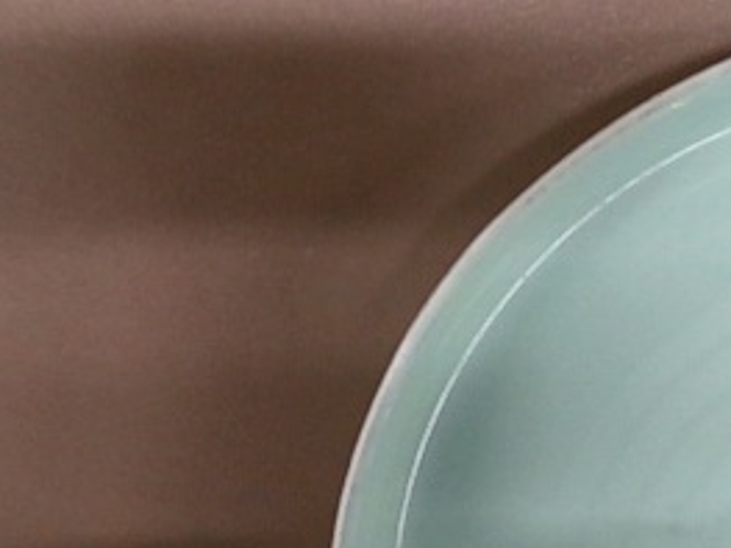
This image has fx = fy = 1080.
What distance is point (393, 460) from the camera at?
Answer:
16.0 cm.
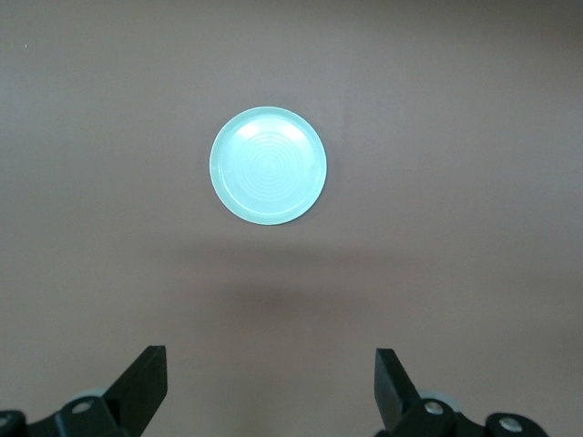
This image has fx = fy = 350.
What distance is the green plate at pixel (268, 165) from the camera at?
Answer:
57.4 cm.
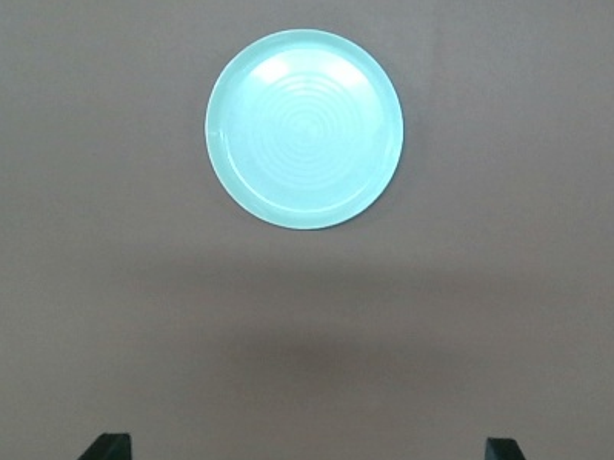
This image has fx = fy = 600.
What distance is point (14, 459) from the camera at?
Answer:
65.3 cm.
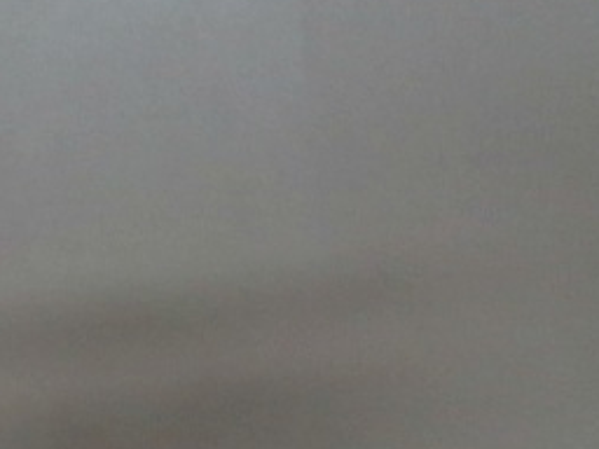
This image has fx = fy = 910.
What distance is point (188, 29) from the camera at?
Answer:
57.3 cm.
